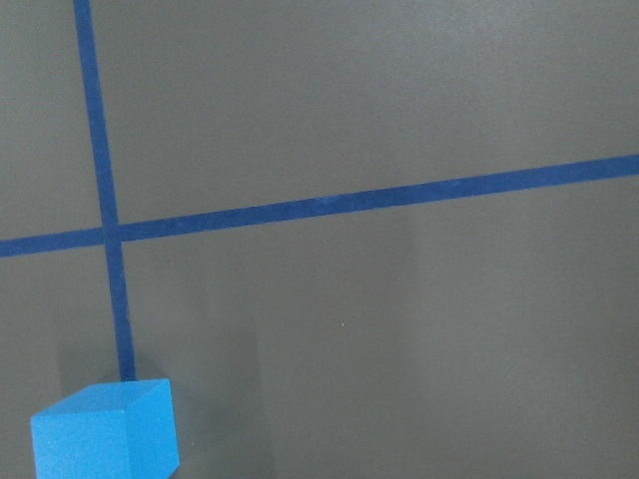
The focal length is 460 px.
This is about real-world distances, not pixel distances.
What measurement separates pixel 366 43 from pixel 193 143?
11.0 cm

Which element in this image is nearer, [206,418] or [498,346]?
[498,346]

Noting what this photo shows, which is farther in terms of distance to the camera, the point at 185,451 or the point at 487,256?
the point at 185,451

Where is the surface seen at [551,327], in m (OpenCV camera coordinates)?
(0.119, 0.046, 0.236)

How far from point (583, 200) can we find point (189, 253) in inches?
8.30

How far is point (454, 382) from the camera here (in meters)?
0.242

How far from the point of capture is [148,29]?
26.1 cm

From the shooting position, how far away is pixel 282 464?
10.03 inches

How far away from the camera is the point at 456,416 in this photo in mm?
242

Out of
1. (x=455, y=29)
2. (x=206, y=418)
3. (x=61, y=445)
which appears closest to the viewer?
(x=61, y=445)

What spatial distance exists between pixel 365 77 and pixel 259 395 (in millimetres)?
183

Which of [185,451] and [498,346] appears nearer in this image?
[498,346]

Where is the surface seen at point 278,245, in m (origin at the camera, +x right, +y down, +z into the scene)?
(-0.023, 0.004, 0.253)

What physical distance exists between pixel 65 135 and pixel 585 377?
31.5cm

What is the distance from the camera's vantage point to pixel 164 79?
260 mm

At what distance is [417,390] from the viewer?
0.803 feet

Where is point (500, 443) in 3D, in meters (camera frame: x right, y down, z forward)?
(0.094, 0.107, 0.240)

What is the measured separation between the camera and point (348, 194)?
0.248 m

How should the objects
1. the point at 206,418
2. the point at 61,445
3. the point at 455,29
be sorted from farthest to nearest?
the point at 206,418
the point at 455,29
the point at 61,445

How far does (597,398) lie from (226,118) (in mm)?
245

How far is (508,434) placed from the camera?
9.41 inches

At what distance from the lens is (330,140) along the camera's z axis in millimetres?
249

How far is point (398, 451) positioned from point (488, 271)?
0.351ft
